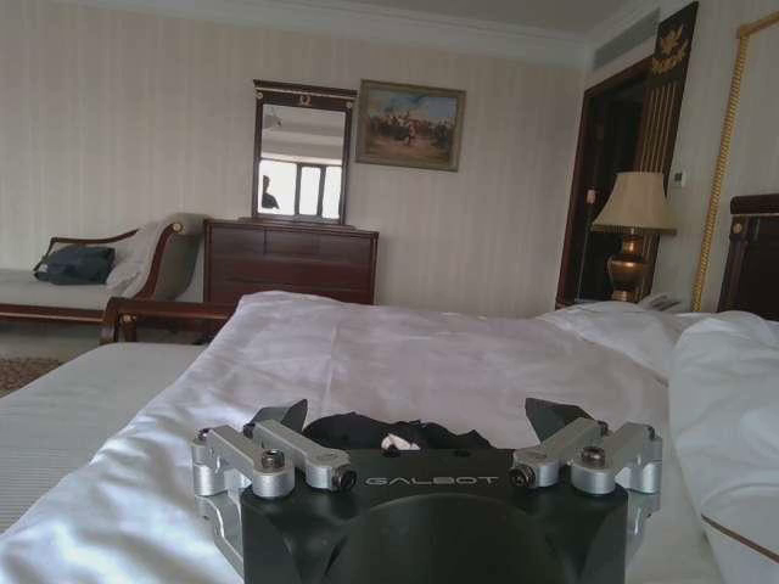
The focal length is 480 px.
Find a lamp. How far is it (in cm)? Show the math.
Location: (637, 212)
Endpoints: (609, 274), (661, 174)
Apparent size = sqrt((661 - 609)^2 + (274 - 174)^2) = 113 px
Physical size ≈ 59.0 cm
Depth = focal length * physical size / apparent size = 480 * 59.0 / 113 = 250.6 cm
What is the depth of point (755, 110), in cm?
217.0
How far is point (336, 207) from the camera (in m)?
3.68
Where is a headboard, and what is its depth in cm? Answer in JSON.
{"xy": [750, 282], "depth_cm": 208.0}
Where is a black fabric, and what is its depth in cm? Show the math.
Location: (74, 264)
Endpoints: (38, 264), (112, 264)
Apparent size = 112 - 38 = 74 px
Physical size ≈ 48.5 cm
Depth = focal length * physical size / apparent size = 480 * 48.5 / 74 = 314.6 cm
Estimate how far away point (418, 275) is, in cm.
387.3
